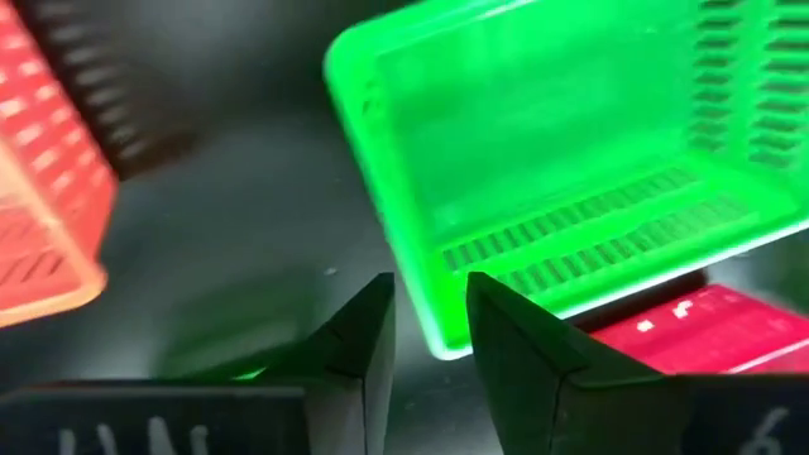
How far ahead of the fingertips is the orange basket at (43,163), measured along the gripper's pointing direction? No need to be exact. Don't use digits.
thirteen millimetres

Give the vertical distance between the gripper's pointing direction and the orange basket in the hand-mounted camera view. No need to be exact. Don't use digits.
thirty-two millimetres up

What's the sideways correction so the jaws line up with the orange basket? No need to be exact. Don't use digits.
one hundred seven millimetres to the left

